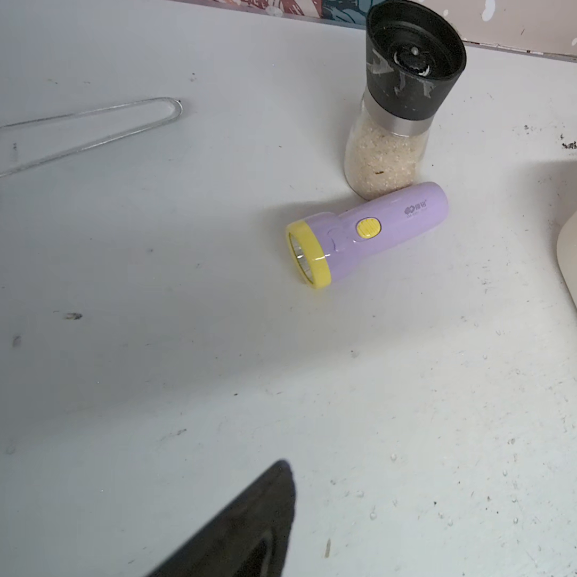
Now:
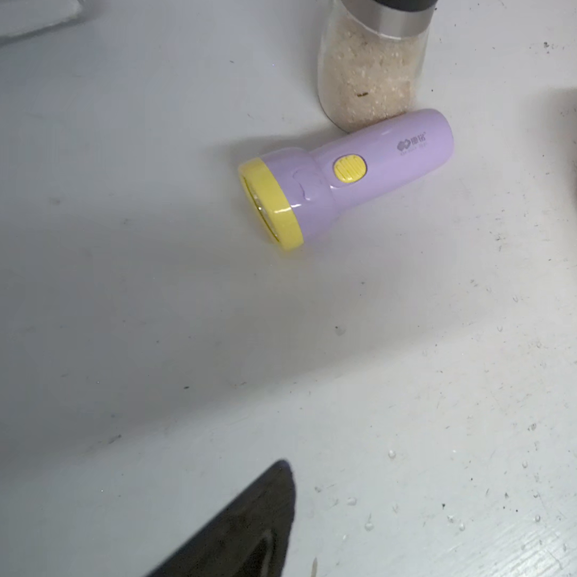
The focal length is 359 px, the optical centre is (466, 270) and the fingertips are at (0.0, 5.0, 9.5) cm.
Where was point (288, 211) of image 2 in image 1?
[322, 259]
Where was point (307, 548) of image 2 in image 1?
[322, 530]
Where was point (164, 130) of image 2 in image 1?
[230, 197]
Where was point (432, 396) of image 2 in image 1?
[428, 411]
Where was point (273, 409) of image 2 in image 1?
[300, 414]
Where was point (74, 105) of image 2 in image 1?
[167, 180]
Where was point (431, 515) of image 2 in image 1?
[424, 510]
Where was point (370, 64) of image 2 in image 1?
[386, 151]
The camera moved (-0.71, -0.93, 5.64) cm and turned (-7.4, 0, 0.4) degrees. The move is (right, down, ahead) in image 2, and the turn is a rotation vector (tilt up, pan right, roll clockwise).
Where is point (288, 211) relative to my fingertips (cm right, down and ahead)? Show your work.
In image 1: (322, 259)
Lens distortion: small
Without the rotation = (322, 259) rotated by (7.4, 0, -0.4) degrees = (320, 213)
Shift in x = 320 - 288 = 32 px
Pixels from centre = 320 - 466 = -146 px
Depth = (focal length · move right - pixels from centre · move ahead) / shift = (359 · (-0.71) - (-146) · 5.64) / 32 = (-254.89 - (-823.44)) / 32 = 568.55 / 32 = 17.8 cm
Right of the camera = (x - centre x) · depth / focal length = (288 - 466) · 17.8 / 359 = -8.8 cm
Down from the camera = (y - centre y) · depth / focal length = (211 - 270) · 17.8 / 359 = -2.9 cm
Offset = (right, down, depth) - fingertips = (-8.8, -2.9, 17.8) - (0.0, 5.0, 9.5) = (-8.8, -7.9, 8.3) cm
Between the fingers? no
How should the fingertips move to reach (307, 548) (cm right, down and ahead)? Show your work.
In image 1: (322, 530)
Lens distortion: small
Without the rotation = (322, 530) rotated by (7.4, 0, -0.4) degrees = (335, 466)
Shift in y = 466 - 548 = -82 px
Pixels from centre = 466 - 270 = 196 px
Depth = (focal length · move down - pixels from centre · move ahead) / shift = (359 · (-0.93) - 196 · 5.64) / (-82) = (-333.87 - 1105.44) / (-82) = -1439.31 / (-82) = 17.6 cm
Right of the camera ≈ -7.8 cm
Down from the camera ≈ 12.8 cm
Offset = (right, down, depth) - fingertips = (-7.8, 12.8, 17.6) - (0.0, 5.0, 9.5) = (-7.8, 7.8, 8.1) cm
Between the fingers? no
